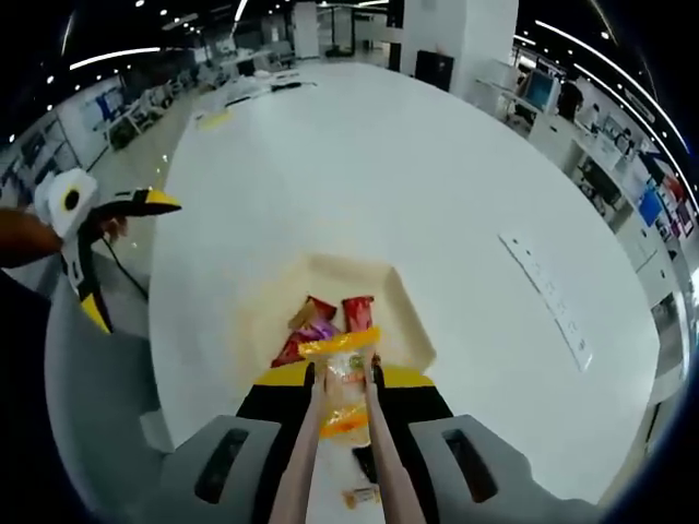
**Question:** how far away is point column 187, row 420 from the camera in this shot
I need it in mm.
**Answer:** That's 185 millimeters.

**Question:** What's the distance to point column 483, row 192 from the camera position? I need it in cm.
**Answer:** About 39.8 centimeters.

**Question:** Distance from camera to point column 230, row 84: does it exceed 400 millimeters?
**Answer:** yes

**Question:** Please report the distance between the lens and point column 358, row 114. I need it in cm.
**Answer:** Estimated at 58.7 centimeters.

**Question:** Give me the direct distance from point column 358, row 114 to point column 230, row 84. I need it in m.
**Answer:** About 0.949 meters, straight-line.

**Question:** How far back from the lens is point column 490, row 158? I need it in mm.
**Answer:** Depth: 481 millimeters.

